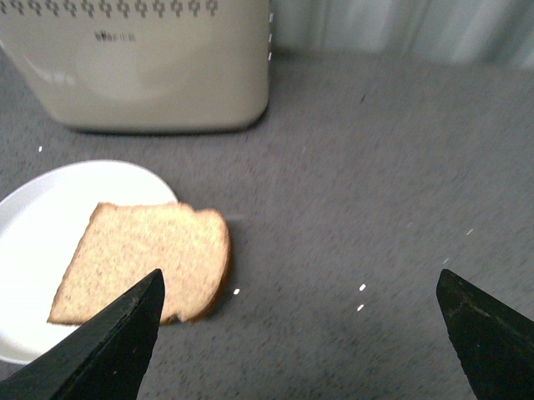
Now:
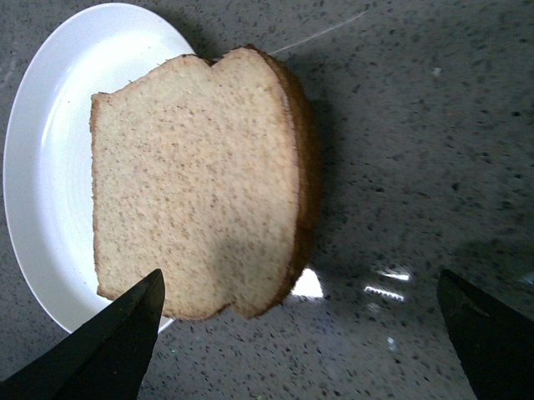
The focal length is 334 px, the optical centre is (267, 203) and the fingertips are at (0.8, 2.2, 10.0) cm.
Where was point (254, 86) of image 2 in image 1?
[213, 224]
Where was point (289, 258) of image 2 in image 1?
[214, 293]
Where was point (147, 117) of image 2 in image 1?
[144, 223]
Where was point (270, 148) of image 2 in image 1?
[215, 249]
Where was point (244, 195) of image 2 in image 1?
[196, 266]
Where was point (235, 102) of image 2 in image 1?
[202, 228]
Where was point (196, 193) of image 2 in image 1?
[167, 262]
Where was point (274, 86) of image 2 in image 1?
[222, 227]
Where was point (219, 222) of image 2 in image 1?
[179, 276]
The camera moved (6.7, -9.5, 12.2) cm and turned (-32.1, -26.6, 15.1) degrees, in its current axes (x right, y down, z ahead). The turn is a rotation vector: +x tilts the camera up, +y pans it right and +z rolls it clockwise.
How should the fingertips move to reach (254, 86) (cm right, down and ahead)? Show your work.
Same point in image 1: (213, 224)
Lens distortion: small
Without the rotation = (213, 224) rotated by (32.1, 26.6, -15.1) degrees = (358, 10)
Parallax in x = 358 - 254 = 104 px
Pixels from centre = 358 - 267 = 91 px
Depth = (focal length * move right - pixels from centre * move ahead) / parallax = (334 * 6.7 - 91 * 12.2) / 104 = (2237.8 - 1110.2) / 104 = 1127.6 / 104 = 10.8 cm
Right of the camera = (x - centre x) * depth / focal length = (254 - 267) * 10.8 / 334 = -0.4 cm
Down from the camera = (y - centre y) * depth / focal length = (86 - 203) * 10.8 / 334 = -3.8 cm
Offset = (right, down, depth) - fingertips = (-0.4, -3.8, 10.8) - (0.8, 2.2, 10.0) = (-1.2, -6.0, 0.8) cm
Between the fingers? no
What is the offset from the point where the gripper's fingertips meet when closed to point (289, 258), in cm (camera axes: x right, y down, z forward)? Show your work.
Same point in image 1: (214, 293)
Lens distortion: small
Without the rotation = (214, 293) rotated by (32.1, 26.6, -15.1) degrees = (376, 88)
Parallax in y = 88 - 258 = -170 px
Pixels from centre = 88 - 203 = -115 px
Depth = (focal length * move down - pixels from centre * move ahead) / parallax = (334 * (-9.5) - (-115) * 12.2) / (-170) = (-3173 - (-1403)) / (-170) = -1770 / (-170) = 10.4 cm
Right of the camera = (x - centre x) * depth / focal length = (289 - 267) * 10.4 / 334 = 0.7 cm
Down from the camera = (y - centre y) * depth / focal length = (258 - 203) * 10.4 / 334 = 1.7 cm
Offset = (right, down, depth) - fingertips = (0.7, 1.7, 10.4) - (0.8, 2.2, 10.0) = (-0.1, -0.5, 0.4) cm
Between the fingers? maybe
